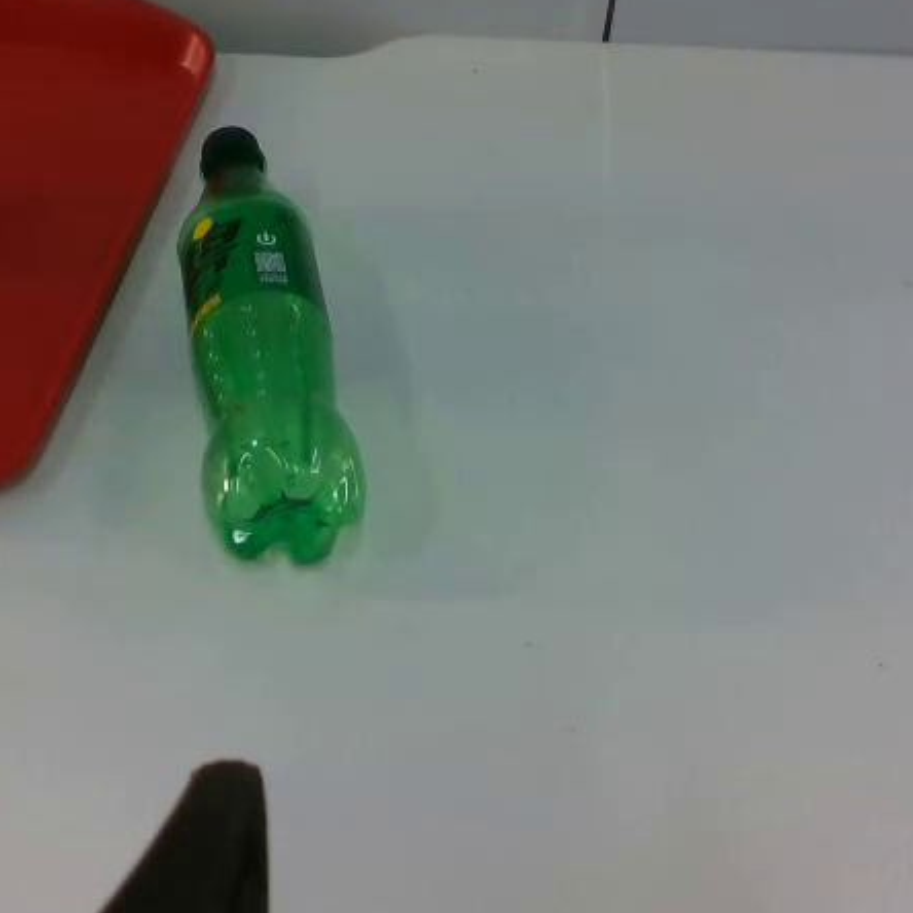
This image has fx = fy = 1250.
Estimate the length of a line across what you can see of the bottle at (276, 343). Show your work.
Real span ≈ 5.5 cm
Edges: (195, 353), (330, 338)
Span in pixels = √((330 - 195)² + (353 - 338)²) = 136 px
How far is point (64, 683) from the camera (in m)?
0.454
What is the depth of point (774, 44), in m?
0.716
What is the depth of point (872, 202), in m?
0.628
